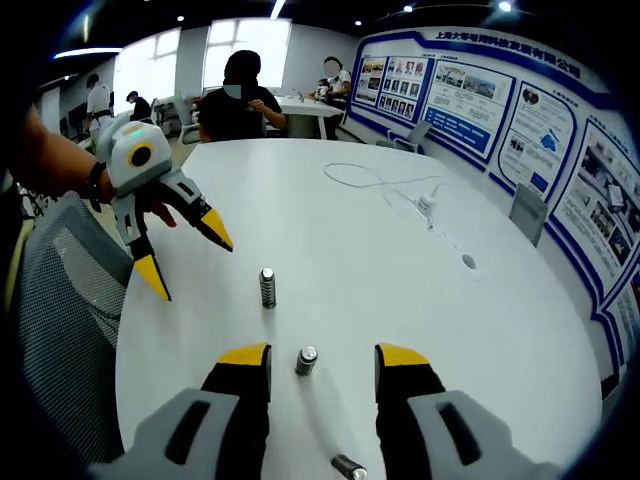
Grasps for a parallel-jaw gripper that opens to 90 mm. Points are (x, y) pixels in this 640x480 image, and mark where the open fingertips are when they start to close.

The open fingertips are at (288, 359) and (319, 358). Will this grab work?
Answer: Yes

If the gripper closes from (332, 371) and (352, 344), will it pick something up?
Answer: No

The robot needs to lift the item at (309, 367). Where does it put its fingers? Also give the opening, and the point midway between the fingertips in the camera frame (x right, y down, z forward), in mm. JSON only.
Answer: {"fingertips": [[285, 356], [324, 369]], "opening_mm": 37, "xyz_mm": [-17, 103, 168]}

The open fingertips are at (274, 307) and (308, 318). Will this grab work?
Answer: No

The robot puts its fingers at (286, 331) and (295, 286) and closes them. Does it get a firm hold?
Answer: No

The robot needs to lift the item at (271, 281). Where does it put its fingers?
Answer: [[251, 284], [285, 297]]

